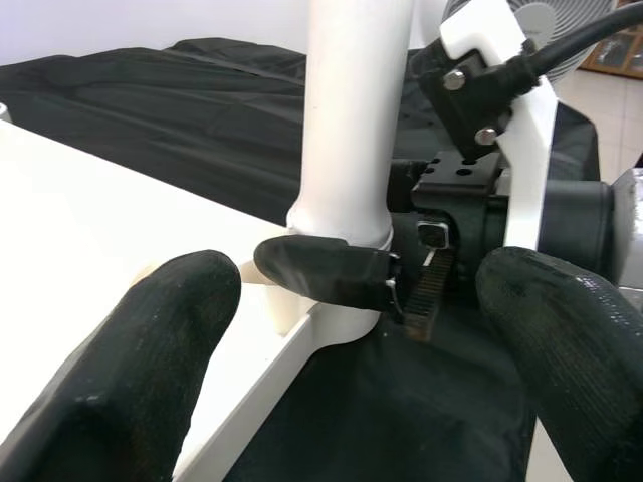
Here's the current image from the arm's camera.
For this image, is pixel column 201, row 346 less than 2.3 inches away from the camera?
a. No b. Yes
a
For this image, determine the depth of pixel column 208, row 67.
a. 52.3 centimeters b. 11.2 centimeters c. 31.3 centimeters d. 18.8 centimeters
a
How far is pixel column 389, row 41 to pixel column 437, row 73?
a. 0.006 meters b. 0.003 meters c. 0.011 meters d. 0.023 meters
d
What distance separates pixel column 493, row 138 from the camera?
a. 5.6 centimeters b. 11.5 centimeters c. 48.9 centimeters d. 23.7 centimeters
b
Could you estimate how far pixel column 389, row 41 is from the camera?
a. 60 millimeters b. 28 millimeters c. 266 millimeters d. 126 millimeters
d
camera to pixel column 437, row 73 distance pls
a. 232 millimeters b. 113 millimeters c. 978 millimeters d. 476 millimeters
b
